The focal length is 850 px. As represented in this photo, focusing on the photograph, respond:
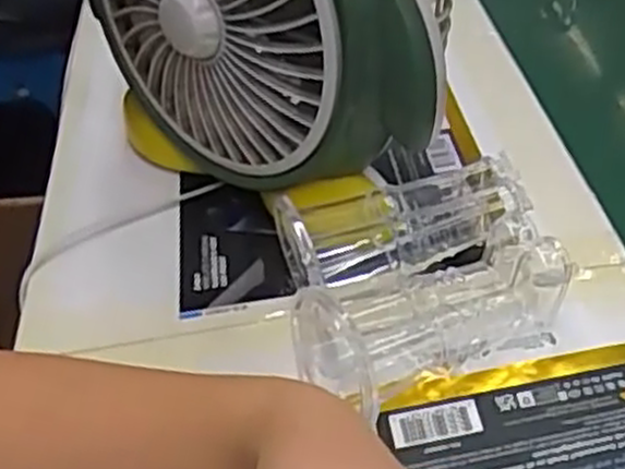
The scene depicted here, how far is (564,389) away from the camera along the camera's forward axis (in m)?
0.40

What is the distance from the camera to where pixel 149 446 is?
0.31 m

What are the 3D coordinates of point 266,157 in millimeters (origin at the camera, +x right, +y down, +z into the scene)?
(-23, -44, 495)

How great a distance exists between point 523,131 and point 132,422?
0.38 metres

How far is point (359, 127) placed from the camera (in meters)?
0.46

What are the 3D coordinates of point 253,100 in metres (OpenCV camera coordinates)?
(-0.030, -0.073, 0.476)

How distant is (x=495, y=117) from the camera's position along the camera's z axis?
62.6 centimetres

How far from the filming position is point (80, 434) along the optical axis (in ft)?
1.07

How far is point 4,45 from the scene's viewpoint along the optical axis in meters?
1.30

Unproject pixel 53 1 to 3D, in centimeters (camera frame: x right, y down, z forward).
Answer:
(-33.9, -31.5, 122.9)

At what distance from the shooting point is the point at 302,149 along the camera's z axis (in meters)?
0.47

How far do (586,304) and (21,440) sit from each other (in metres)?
0.28

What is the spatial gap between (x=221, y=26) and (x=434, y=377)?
0.698 ft

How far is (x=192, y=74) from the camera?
1.631 feet

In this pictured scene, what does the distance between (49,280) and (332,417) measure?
0.28 meters

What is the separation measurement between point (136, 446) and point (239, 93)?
227mm

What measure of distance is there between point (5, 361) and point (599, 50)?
681mm

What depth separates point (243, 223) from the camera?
52.6 cm
